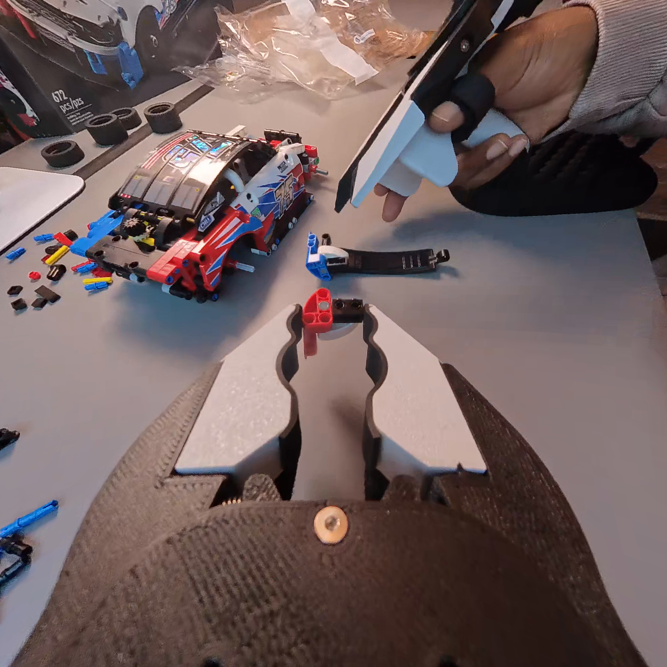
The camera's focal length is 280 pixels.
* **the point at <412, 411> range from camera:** 3.0 inches
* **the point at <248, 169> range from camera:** 9.5 inches
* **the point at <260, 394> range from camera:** 3.2 inches
